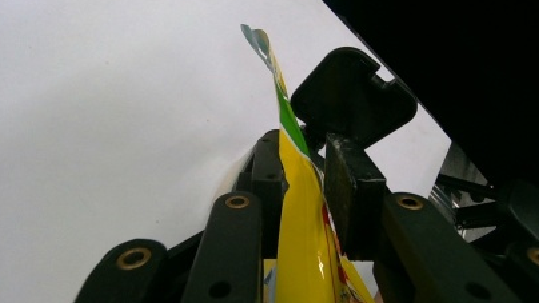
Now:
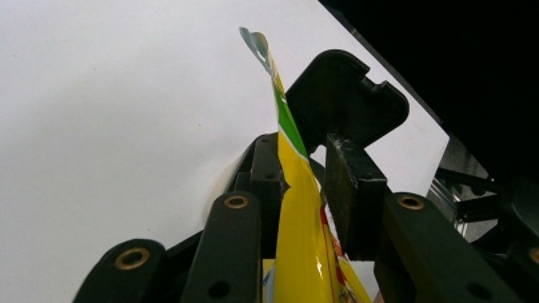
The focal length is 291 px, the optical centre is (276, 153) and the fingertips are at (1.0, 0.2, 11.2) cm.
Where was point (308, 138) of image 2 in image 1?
[319, 135]
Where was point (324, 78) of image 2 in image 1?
[334, 75]
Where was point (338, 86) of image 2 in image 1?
[348, 83]
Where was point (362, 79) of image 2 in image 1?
[372, 76]
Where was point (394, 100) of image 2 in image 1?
[402, 98]
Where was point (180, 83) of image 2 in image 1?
[189, 79]
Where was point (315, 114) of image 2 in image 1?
[323, 112]
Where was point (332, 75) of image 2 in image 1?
[342, 72]
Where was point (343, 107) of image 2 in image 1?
[352, 104]
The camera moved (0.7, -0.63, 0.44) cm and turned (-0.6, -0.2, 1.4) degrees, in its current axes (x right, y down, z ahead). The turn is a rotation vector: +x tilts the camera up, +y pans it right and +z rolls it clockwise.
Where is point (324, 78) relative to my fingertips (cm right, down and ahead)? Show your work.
Same point in image 1: (334, 75)
Lens distortion: small
Corrected for the turn = (334, 75) rotated by (0.6, 0.2, -1.4) degrees = (333, 70)
Shift in x = 333 - 324 = 9 px, too small to triangulate
Estimated depth ≈ 18.9 cm
Right of the camera = (x - centre x) · depth / focal length = (324 - 276) · 18.9 / 291 = 3.1 cm
Down from the camera = (y - centre y) · depth / focal length = (78 - 153) · 18.9 / 291 = -4.9 cm
Offset = (right, down, depth) - fingertips = (3.1, -4.9, 18.9) - (1.0, 0.2, 11.2) = (2.1, -5.1, 7.7) cm
If I closed now, would that point be between the fingertips? no
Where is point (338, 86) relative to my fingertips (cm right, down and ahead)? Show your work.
Same point in image 1: (348, 83)
Lens distortion: small
Corrected for the turn = (348, 83) rotated by (0.6, 0.2, -1.4) degrees = (347, 78)
Shift in x = 347 - 338 = 9 px, too small to triangulate
Estimated depth ≈ 19.0 cm
Right of the camera = (x - centre x) · depth / focal length = (338 - 276) · 19.0 / 291 = 4.0 cm
Down from the camera = (y - centre y) · depth / focal length = (86 - 153) · 19.0 / 291 = -4.4 cm
Offset = (right, down, depth) - fingertips = (4.0, -4.4, 19.0) - (1.0, 0.2, 11.2) = (3.0, -4.6, 7.8) cm
If I closed now, would that point be between the fingertips? no
